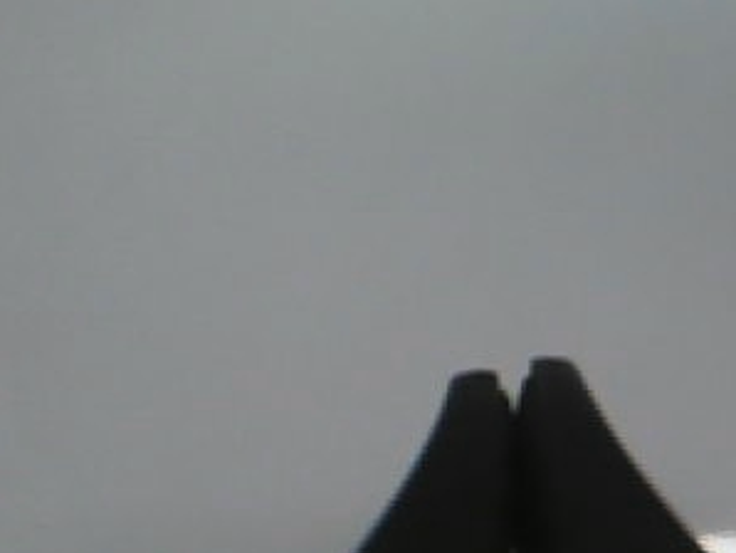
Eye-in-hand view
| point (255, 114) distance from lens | 0.291 metres. |
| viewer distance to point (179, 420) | 0.282 metres. |
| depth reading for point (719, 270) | 0.259 metres. |
